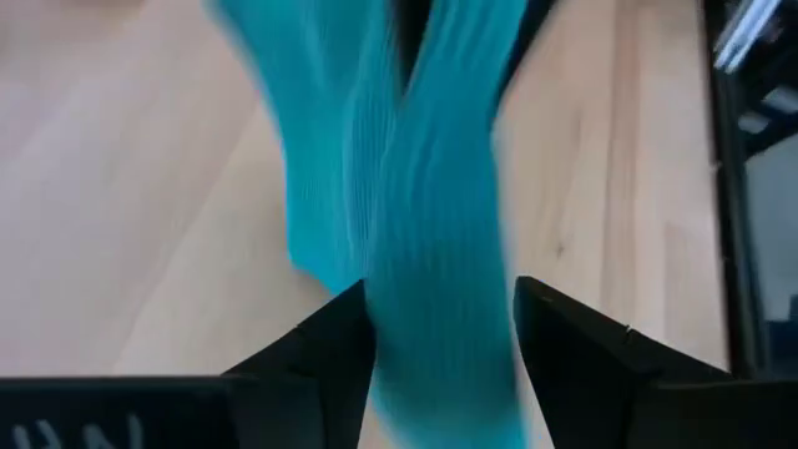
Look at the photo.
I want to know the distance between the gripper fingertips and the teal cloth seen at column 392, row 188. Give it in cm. about 4 cm
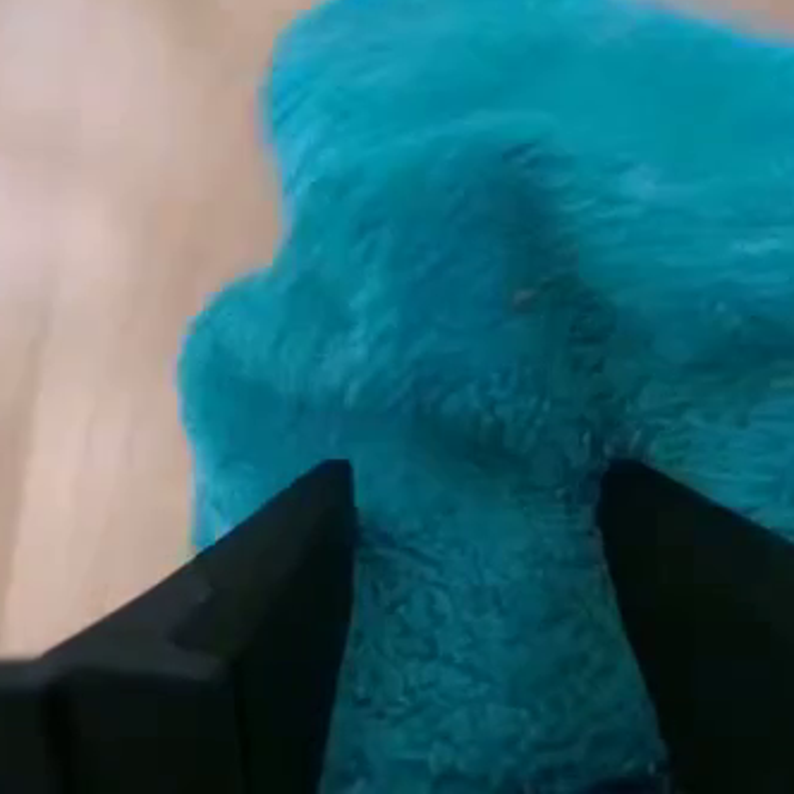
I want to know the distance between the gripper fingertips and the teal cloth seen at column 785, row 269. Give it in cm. about 5 cm
